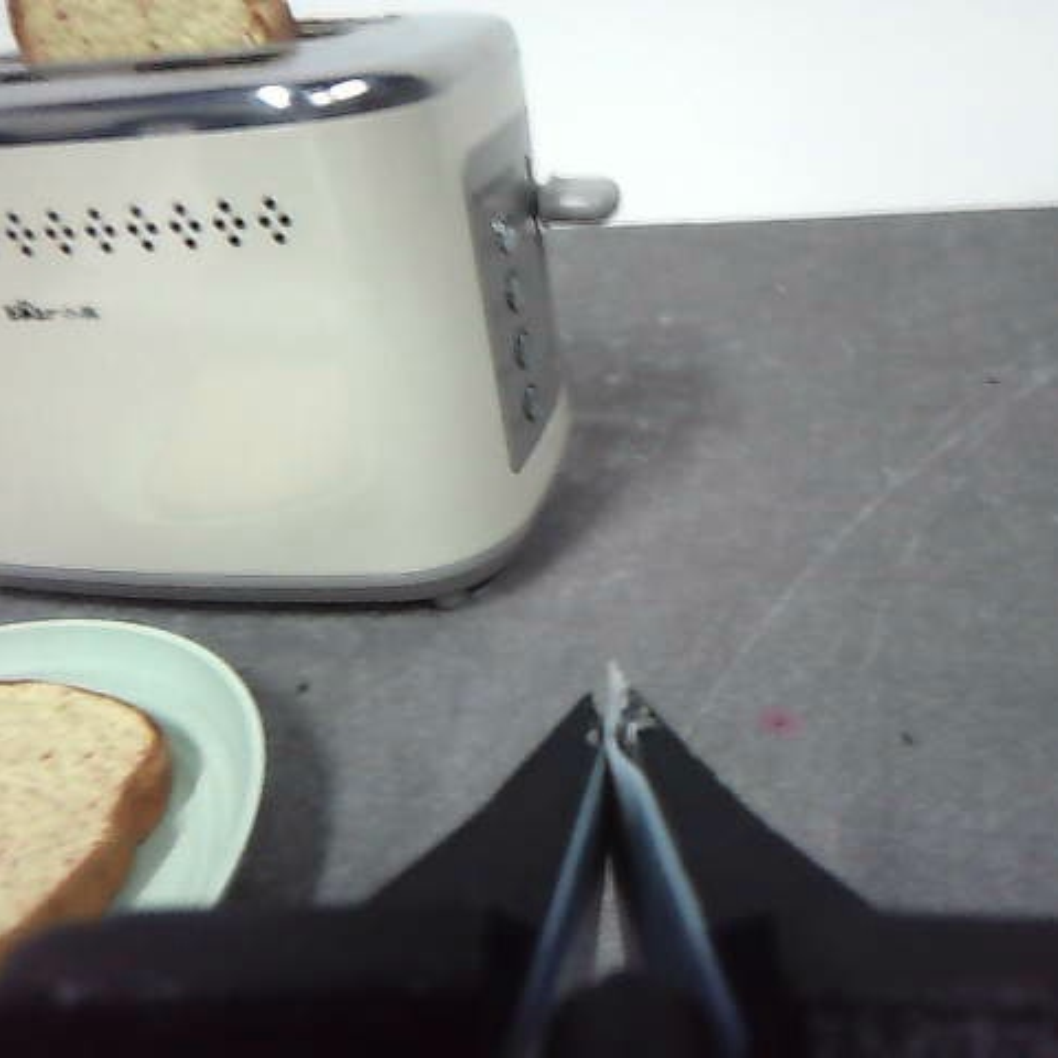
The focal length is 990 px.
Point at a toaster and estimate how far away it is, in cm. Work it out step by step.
Location: (225, 329)
Endpoints: (252, 50), (256, 597)
Size in pixels = √((256 - 252)² + (597 - 50)²) = 547 px
Physical size ≈ 18.1 cm
Depth = focal length × physical size / size in pixels = 990 × 18.1 / 547 = 32.8 cm
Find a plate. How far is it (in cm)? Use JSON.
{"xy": [146, 666], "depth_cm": 32.3}
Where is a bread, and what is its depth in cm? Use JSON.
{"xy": [29, 783], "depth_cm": 28.0}
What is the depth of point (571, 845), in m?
0.093
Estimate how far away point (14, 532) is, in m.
0.366
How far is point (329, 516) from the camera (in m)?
0.337
